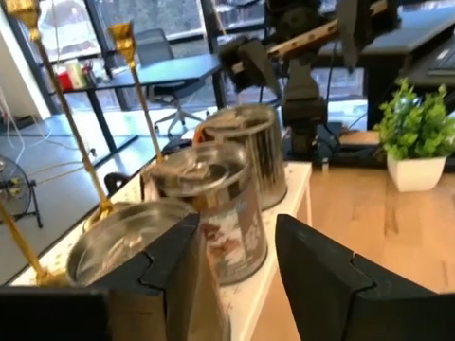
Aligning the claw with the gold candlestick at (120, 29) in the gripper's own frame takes 10.4 cm to the left and 8.8 cm up.
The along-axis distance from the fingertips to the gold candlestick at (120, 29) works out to 25.8 cm.
